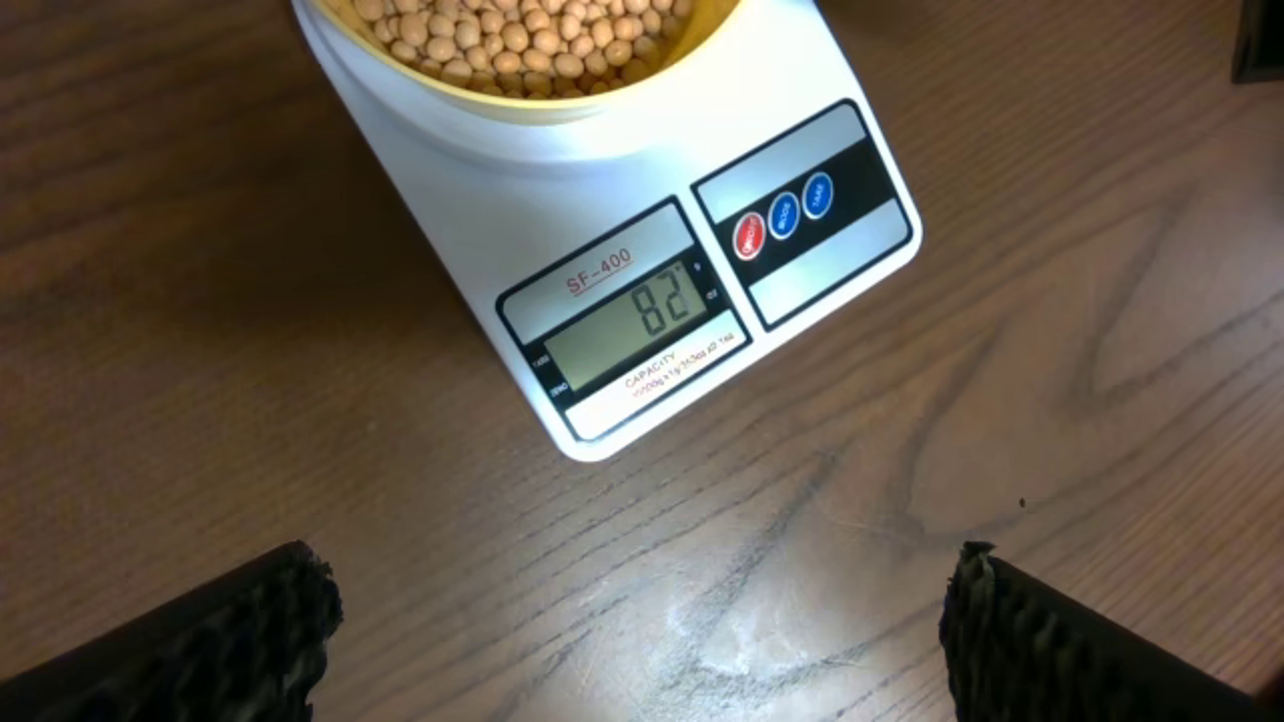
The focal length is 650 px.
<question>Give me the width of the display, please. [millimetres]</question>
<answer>18 mm.</answer>
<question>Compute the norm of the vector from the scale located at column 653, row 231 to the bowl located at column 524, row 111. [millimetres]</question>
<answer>61 mm.</answer>
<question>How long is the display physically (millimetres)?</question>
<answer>51 mm.</answer>
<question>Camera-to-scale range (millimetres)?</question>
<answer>209 mm.</answer>
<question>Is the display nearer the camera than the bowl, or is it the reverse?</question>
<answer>The bowl.</answer>
